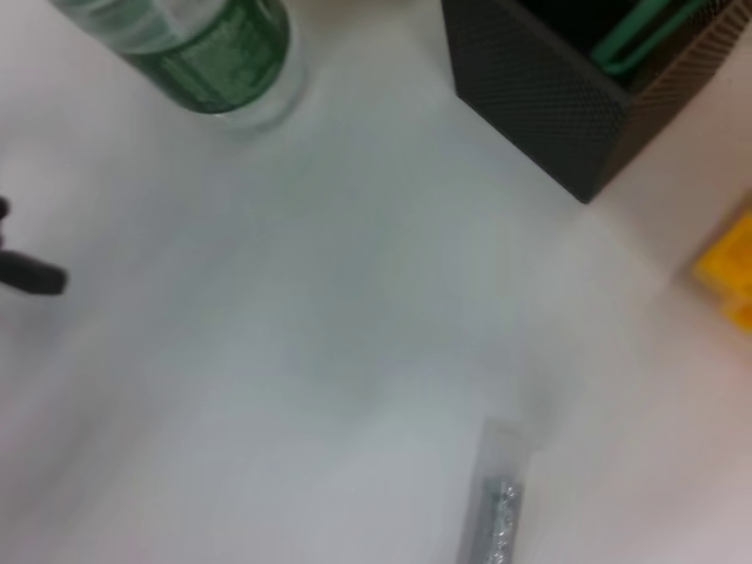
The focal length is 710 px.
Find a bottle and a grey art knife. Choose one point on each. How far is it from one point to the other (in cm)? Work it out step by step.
Bottle: pixel (210, 48), depth ≈ 23.6 cm
Grey art knife: pixel (501, 505), depth ≈ 25.7 cm
Gap across the image ≈ 18.6 cm
Depth gap = 25.7 - 23.6 = 2.1 cm
Total distance = sqrt(gap across the image^2 + depth gap^2) = sqrt(18.6^2 + 2.1^2) = 18.7 cm
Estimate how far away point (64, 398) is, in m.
0.30
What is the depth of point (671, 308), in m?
0.27
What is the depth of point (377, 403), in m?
0.28
